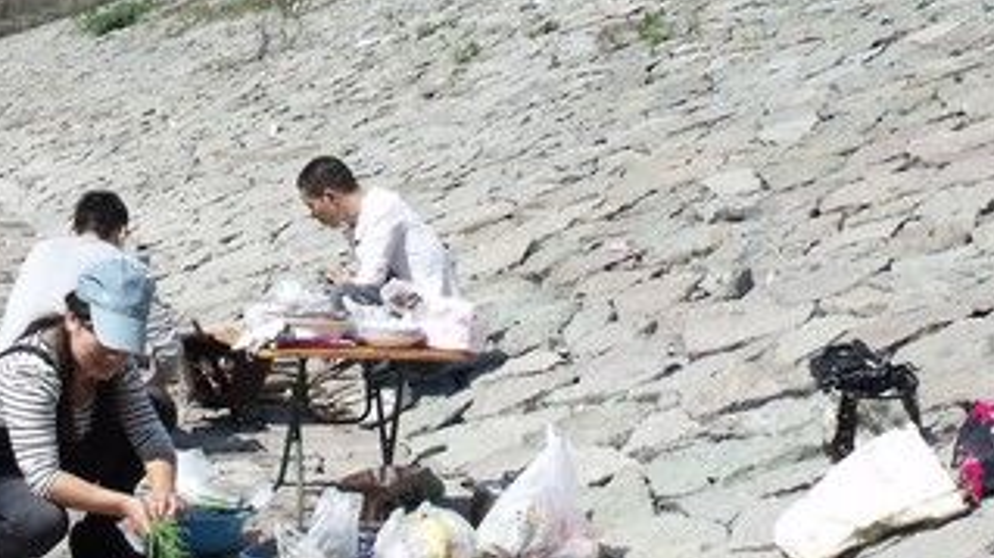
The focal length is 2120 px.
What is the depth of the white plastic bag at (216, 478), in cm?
622.7
